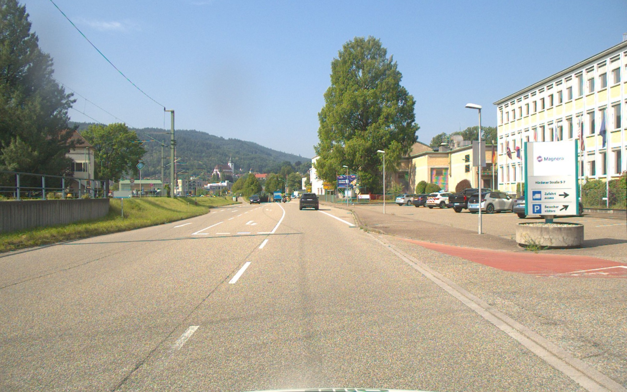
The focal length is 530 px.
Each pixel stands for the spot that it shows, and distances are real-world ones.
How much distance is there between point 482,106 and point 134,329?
1616 cm

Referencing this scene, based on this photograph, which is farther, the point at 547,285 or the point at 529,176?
the point at 529,176

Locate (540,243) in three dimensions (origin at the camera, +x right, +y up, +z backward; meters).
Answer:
(5.85, -1.27, -13.89)

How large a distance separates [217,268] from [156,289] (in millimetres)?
2630

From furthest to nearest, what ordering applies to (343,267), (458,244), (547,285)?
(458,244) > (343,267) > (547,285)

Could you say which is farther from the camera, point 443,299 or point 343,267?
point 343,267

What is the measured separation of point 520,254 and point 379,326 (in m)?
8.22

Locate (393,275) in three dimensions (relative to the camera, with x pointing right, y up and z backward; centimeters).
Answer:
(146, -154, -1032)

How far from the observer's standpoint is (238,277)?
9.88 m

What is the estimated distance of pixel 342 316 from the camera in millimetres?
6704

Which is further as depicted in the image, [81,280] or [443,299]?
[81,280]

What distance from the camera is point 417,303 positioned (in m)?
7.65

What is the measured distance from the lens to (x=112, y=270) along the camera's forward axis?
35.8 ft

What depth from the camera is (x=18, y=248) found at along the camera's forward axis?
49.3 feet

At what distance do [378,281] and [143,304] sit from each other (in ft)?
13.3

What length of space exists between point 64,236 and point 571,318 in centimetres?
1683

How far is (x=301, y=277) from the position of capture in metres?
9.81

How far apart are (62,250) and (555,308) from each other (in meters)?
13.1

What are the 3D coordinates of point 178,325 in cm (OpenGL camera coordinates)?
(-162, -147, -613)

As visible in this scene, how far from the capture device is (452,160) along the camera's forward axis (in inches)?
2930

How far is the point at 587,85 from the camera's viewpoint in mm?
44424

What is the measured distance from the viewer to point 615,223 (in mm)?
23624

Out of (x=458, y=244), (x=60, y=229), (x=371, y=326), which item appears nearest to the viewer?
(x=371, y=326)
